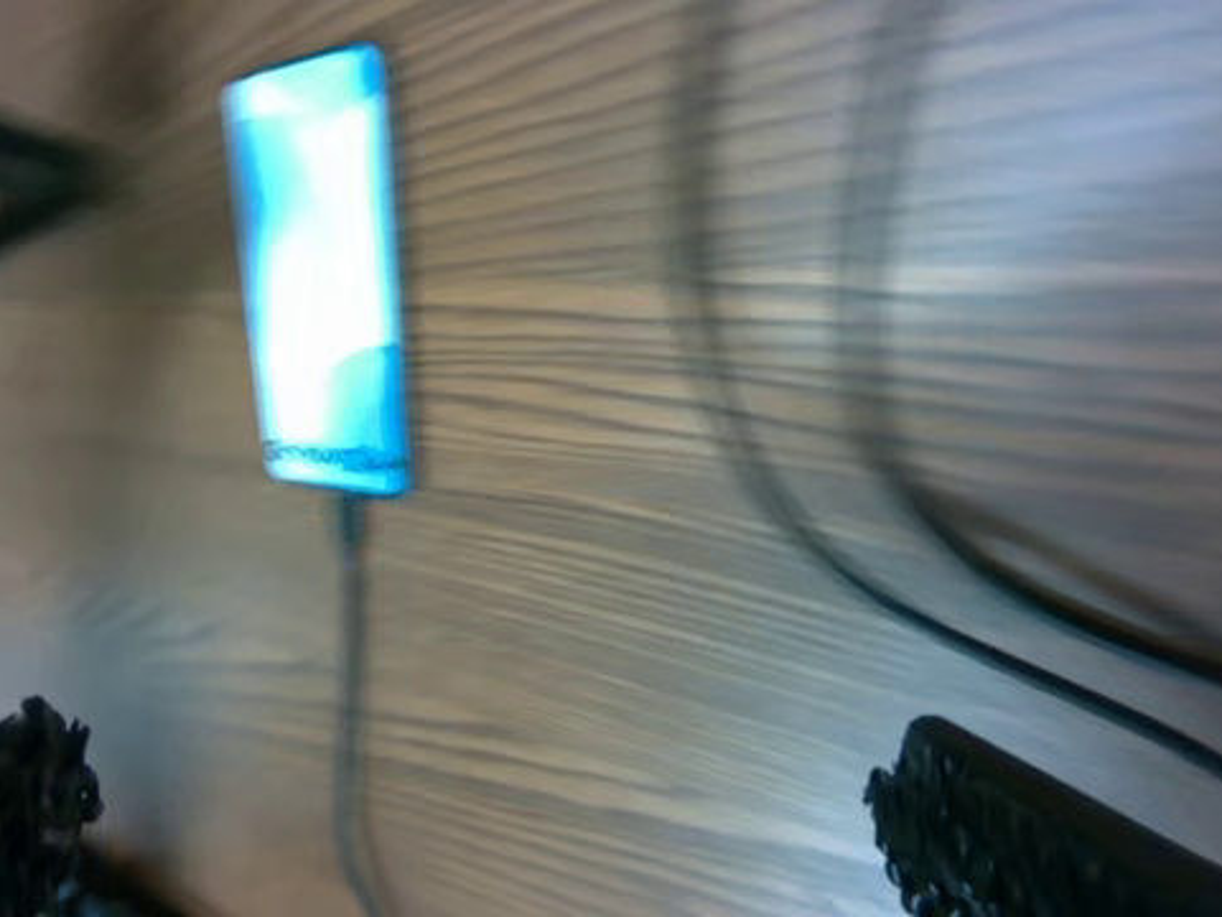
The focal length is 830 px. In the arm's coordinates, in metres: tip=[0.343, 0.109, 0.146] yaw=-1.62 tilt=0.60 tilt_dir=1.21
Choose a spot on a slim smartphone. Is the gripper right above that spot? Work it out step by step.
Slim smartphone: at (306, 110)
Where the gripper would land: (822, 462)
Error right in the picture ~ -0.183 m
Error up in the picture ~ 0.100 m
Picture right, in the arm's axes = (cos(yaw), sin(yaw)) = (cos(-1.62), sin(-1.62)) = (-0.049, -0.999)
Picture up, in the arm's axes = (-sin(yaw), cos(yaw)) = (0.999, -0.049)
Move = error right * picture right + error up * picture up = -0.183 * (-0.049, -0.999) + 0.100 * (0.999, -0.049) = (0.109, 0.178) m
Goal = tip + move = (0.343, 0.109) + (0.109, 0.178) = (0.452, 0.287) m
Length of the move = sqrt(0.109**2 + 0.178**2) = 0.209 m
Lined up (within 0.02 m)? 0.209 >= 0.02, so no
